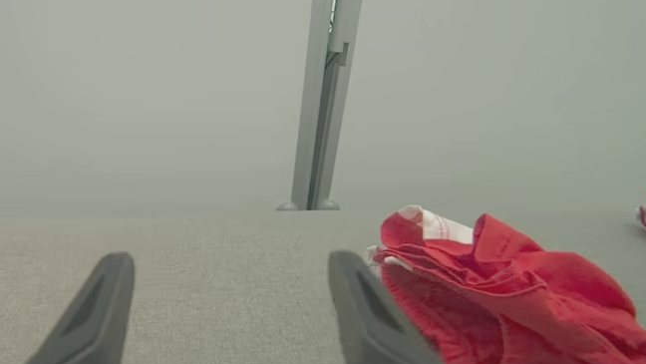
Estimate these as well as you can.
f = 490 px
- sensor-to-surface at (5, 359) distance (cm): 23.8
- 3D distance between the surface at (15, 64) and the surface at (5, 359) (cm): 54.0
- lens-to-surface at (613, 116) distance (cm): 93.5
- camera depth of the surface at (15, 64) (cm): 63.6
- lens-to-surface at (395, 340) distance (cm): 8.0
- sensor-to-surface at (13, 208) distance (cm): 70.1
